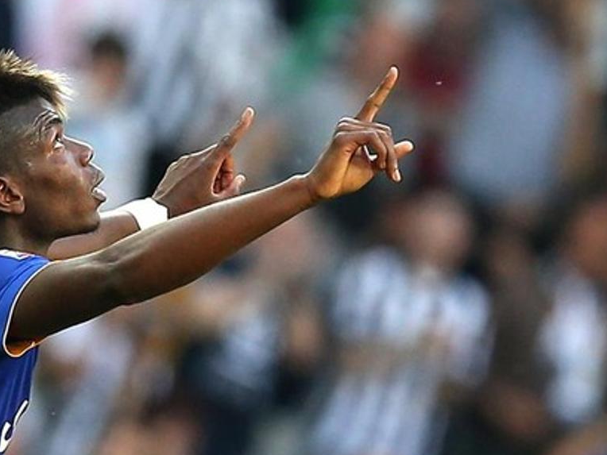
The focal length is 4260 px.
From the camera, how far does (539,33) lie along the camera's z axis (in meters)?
25.5

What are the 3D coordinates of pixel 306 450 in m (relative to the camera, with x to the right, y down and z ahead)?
(0.01, 1.18, 22.53)

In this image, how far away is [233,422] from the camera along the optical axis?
886 inches

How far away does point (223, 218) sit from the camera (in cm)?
975

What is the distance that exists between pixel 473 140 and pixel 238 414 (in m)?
3.35

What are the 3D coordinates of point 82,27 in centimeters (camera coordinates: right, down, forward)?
(-118, -107, 2272)

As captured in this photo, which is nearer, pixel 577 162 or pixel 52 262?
pixel 52 262

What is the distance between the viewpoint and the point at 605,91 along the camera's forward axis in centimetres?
2586

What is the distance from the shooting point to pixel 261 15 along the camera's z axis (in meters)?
24.3

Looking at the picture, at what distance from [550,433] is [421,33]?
2.78 meters

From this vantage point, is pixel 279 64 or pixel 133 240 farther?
pixel 279 64

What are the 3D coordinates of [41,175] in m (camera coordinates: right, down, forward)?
(-0.66, -0.13, 10.81)

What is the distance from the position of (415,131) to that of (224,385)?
2.74 metres

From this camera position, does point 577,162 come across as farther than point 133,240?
Yes

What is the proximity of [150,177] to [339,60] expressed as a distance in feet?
7.81

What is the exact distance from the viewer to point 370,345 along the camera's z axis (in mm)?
22739

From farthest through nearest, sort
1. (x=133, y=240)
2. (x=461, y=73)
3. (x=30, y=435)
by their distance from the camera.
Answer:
(x=461, y=73) → (x=30, y=435) → (x=133, y=240)

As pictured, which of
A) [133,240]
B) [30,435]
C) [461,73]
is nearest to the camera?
[133,240]

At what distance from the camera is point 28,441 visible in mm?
21209

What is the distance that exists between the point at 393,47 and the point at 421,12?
2.22ft

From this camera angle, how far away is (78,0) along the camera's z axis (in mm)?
22911

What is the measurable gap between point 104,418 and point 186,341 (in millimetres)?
926

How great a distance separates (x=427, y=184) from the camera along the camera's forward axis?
24101mm
